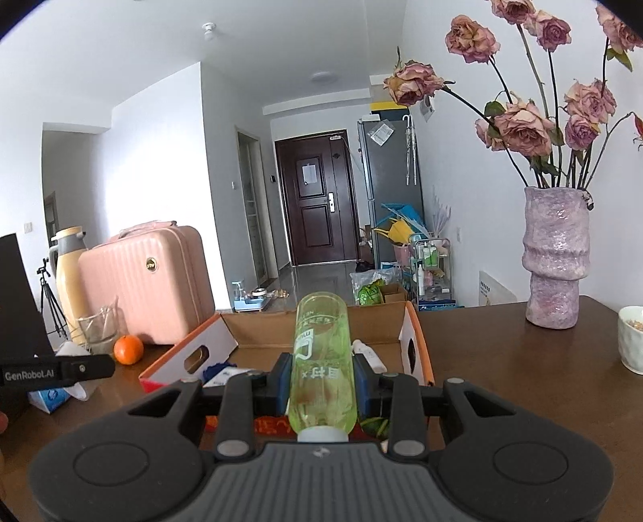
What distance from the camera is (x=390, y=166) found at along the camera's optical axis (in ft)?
8.977

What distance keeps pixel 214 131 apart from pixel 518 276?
2.949 m

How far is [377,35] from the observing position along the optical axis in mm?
2001

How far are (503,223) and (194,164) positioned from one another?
265.2 centimetres

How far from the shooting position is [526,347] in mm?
379

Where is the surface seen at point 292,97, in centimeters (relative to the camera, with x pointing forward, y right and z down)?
(379.4, -44.3, -287.9)

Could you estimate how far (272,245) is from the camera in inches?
161.67

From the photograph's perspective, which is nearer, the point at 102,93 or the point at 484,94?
the point at 484,94

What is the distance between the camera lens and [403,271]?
8.172ft

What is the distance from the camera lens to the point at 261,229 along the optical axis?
4012 millimetres

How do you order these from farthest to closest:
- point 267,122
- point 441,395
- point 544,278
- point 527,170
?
point 267,122, point 527,170, point 544,278, point 441,395

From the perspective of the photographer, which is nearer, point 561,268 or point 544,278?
point 561,268

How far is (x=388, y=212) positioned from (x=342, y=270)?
1674 mm

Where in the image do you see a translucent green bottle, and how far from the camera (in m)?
(322, 361), 0.123 m

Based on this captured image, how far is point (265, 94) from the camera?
11.539 ft

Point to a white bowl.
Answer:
(630, 337)

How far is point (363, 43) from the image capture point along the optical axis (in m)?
2.288

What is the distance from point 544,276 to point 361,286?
2.365m

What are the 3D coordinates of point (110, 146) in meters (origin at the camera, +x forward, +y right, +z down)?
(2.570, -2.508, -1.698)
